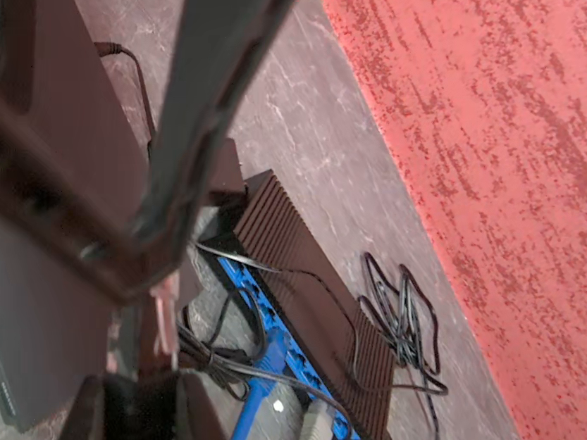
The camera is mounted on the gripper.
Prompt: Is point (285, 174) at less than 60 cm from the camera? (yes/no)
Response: yes

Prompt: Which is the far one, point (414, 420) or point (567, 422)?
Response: point (567, 422)

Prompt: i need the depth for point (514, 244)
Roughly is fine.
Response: about 53 cm

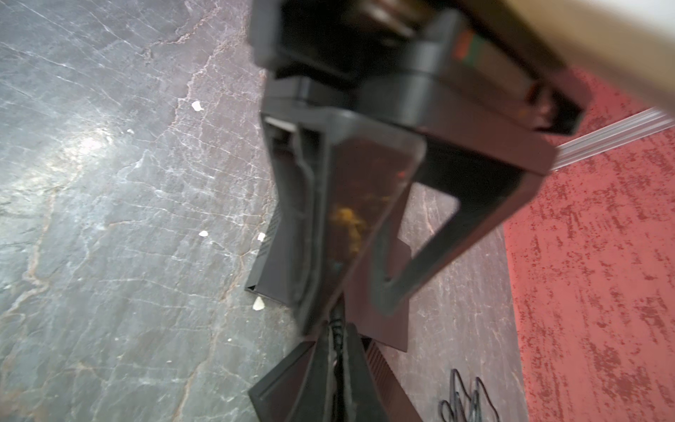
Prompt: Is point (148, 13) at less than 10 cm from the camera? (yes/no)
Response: no

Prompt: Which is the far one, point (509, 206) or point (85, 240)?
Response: point (85, 240)

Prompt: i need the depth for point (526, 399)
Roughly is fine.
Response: about 42 cm

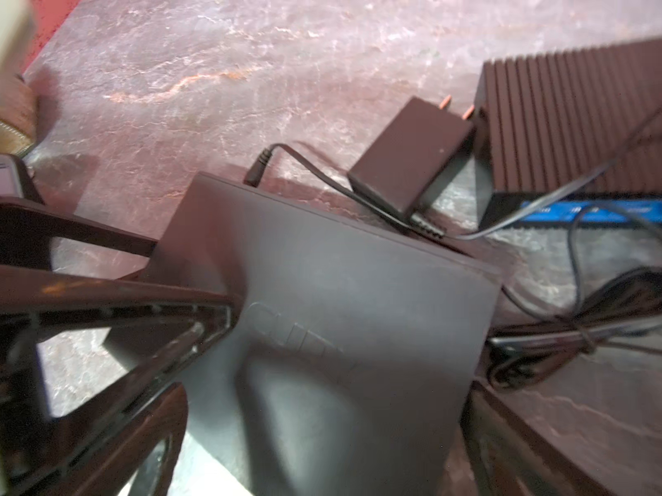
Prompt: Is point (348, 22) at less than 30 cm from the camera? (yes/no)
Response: yes

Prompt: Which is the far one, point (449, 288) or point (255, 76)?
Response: point (255, 76)

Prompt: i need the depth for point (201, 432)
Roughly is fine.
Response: about 11 cm

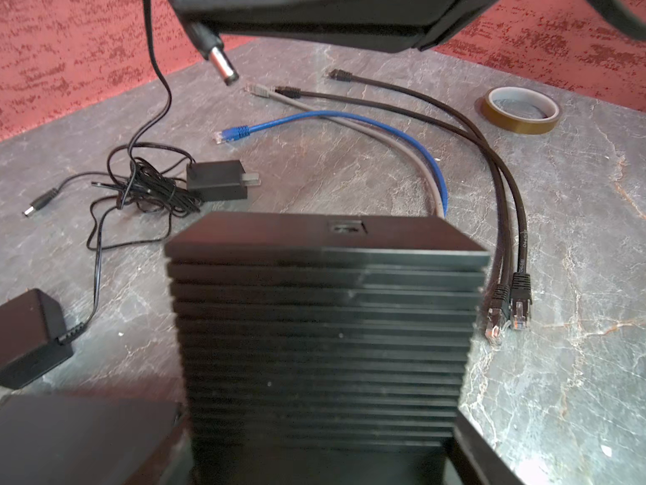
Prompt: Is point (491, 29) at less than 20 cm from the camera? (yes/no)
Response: no

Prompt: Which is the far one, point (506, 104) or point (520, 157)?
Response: point (506, 104)

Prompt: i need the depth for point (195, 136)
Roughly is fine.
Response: about 36 cm

